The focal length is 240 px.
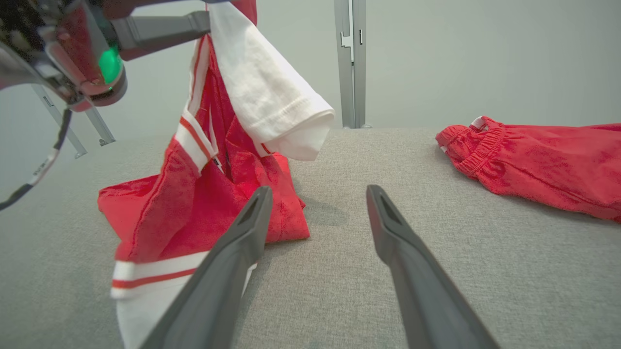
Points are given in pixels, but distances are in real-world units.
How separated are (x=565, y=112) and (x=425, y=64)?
1.232 feet

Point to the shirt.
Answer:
[213,194]

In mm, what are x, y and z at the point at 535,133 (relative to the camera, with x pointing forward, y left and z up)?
(249, -244, 44)

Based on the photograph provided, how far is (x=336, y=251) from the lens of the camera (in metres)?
0.21

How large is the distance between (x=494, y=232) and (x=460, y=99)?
1.765 feet

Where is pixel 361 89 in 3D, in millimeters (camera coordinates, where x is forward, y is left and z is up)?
(660, -144, 234)

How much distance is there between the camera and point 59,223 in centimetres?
30.2

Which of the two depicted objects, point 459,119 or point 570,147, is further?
point 459,119

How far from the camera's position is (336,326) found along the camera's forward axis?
163 mm

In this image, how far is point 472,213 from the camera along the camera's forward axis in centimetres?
22.1

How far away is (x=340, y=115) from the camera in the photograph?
714 millimetres

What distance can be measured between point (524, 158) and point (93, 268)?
1.436 ft

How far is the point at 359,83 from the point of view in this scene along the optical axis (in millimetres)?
652

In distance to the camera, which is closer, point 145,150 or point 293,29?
point 145,150

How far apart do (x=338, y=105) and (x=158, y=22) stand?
1.919ft

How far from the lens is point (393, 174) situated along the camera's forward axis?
285 mm

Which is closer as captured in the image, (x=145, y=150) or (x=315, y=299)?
(x=315, y=299)

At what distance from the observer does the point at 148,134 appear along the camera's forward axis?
90.3cm
